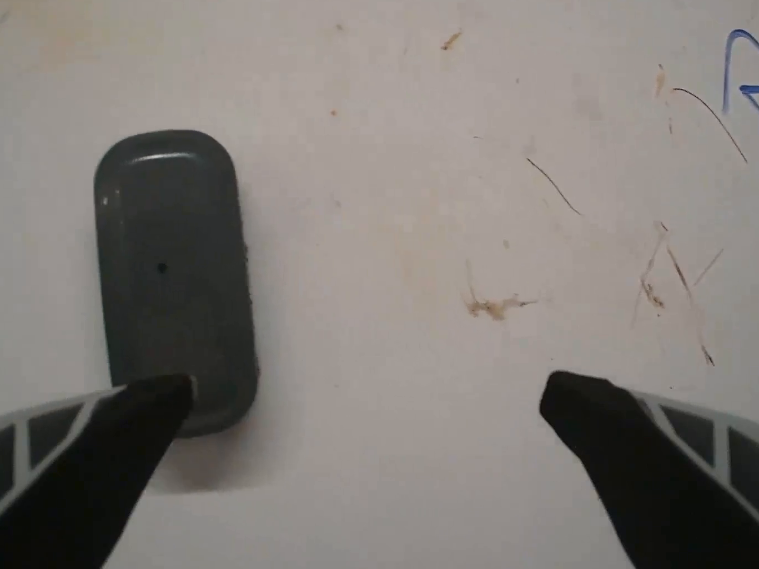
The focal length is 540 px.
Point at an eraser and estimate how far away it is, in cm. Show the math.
Location: (174, 276)
Edges: (101, 291), (249, 277)
Size in the image = √((249 - 101)² + (291 - 277)²) = 149 px
True size ≈ 6.3 cm
Distance from the camera = focal length · true size / size in the image = 540 · 6.3 / 149 = 22.8 cm
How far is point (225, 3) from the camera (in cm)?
26.2
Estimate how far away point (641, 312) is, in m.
0.271
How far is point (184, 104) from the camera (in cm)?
25.5
